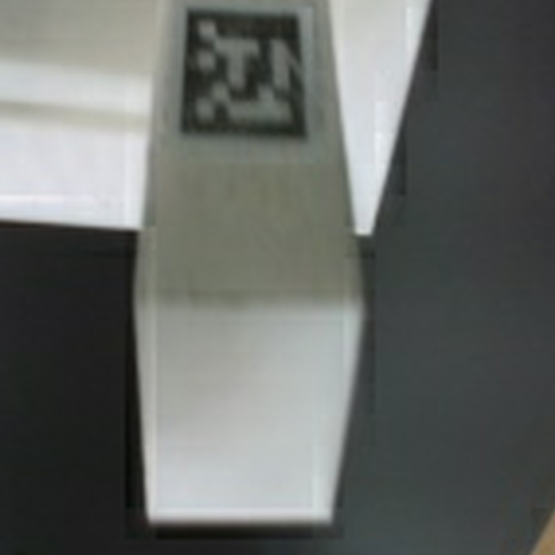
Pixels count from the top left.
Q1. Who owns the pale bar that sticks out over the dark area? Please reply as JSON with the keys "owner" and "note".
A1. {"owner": null, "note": "The photo doesn't show who owns it, so I can't tell."}

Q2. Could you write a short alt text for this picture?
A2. A blurry close-up of a pale bar bearing a square coded marker, set against dark and white surfaces.

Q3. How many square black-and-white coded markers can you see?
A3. Just one.

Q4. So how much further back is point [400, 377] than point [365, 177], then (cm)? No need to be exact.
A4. Approximately 9 centimetres

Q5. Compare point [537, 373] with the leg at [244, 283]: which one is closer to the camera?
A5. The leg at [244, 283]

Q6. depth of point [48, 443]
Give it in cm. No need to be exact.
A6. Approximately 26 centimetres

